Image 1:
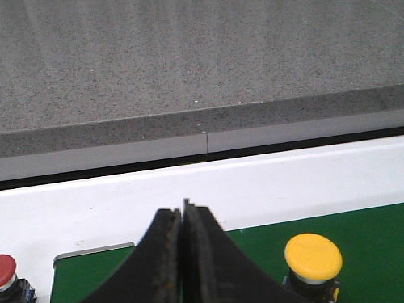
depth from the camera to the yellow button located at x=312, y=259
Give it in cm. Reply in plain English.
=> Depth: 28.4 cm.
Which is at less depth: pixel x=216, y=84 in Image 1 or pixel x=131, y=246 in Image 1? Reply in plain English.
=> The nearer one is pixel x=131, y=246 in Image 1.
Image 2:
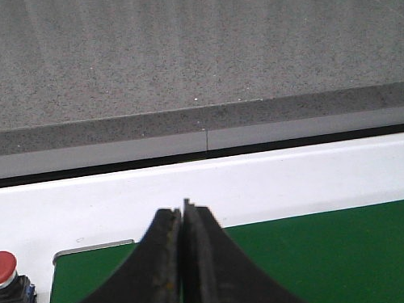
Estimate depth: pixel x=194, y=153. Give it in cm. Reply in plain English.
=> Maybe 58.6 cm.
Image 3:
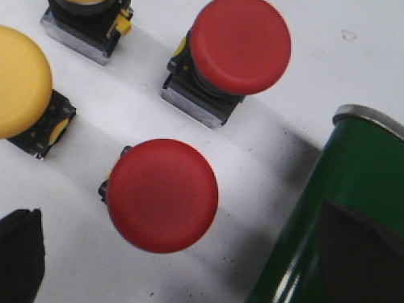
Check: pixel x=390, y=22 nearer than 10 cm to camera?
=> no
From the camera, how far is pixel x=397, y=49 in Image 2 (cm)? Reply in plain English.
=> Roughly 61.1 cm from the viewpoint.
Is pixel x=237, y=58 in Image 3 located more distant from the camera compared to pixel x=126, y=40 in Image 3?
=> no
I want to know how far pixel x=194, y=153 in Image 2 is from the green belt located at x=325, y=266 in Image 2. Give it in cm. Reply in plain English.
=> roughly 27.3 cm
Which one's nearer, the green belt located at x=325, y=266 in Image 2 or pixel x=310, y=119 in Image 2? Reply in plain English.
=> Pretty sure it's the green belt located at x=325, y=266 in Image 2.
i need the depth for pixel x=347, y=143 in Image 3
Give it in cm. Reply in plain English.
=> The depth is 16.0 cm.
